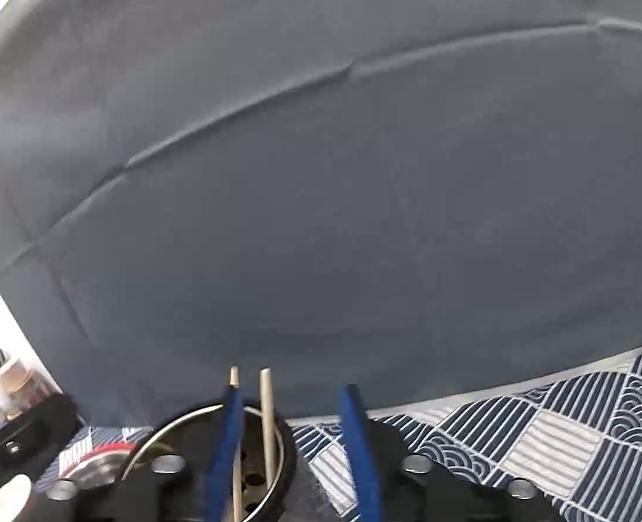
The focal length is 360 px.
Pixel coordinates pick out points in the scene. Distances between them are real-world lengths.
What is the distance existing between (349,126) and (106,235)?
0.256 meters

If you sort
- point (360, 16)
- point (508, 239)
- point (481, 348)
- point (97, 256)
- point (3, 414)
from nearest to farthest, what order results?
point (360, 16)
point (508, 239)
point (481, 348)
point (97, 256)
point (3, 414)

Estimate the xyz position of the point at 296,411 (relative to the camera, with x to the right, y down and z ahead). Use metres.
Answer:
(-0.026, 0.167, 0.377)

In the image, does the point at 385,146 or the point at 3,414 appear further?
the point at 3,414

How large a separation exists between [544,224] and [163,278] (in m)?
0.344

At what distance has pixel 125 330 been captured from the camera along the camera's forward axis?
37.0cm

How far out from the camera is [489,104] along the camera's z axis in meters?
0.223

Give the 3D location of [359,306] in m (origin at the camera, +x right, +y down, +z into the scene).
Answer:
(0.033, 0.038, 0.307)

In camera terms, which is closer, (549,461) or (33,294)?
(549,461)

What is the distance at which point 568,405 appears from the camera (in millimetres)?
266

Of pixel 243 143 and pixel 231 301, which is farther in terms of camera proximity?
pixel 231 301

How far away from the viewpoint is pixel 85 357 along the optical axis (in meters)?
0.412

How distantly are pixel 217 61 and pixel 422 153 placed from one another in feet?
0.551

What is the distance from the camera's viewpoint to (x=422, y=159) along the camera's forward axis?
0.818ft

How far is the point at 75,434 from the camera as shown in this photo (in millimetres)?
471

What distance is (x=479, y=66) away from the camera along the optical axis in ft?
0.700

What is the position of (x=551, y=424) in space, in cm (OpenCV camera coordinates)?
(21.7, 13.9, 25.9)

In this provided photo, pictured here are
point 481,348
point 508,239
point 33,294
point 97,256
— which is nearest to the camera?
point 508,239

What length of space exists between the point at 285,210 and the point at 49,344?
435 mm

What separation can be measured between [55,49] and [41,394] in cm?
53.6

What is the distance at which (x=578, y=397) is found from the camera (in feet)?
0.876

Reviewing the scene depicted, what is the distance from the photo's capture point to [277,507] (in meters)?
0.123

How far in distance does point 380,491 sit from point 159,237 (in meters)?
0.300
